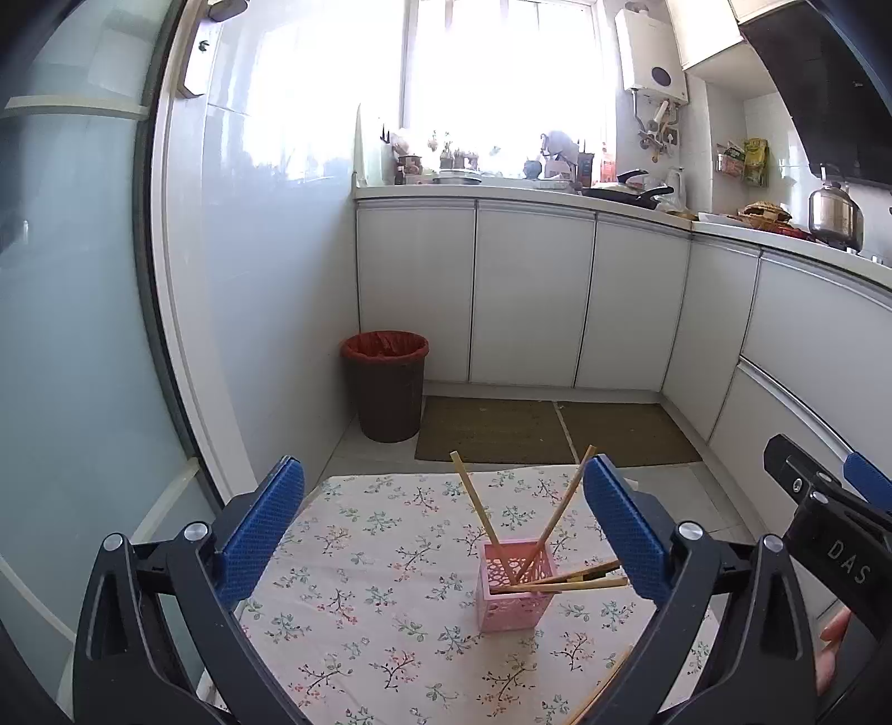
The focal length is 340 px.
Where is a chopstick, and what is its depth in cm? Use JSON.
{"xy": [490, 532], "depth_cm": 33.1}
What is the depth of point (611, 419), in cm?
119.6
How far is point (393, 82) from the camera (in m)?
1.210
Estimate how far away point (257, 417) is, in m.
0.599
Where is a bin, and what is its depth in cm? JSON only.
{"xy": [382, 361], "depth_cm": 93.5}
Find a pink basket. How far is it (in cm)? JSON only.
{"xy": [500, 613], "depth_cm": 28.8}
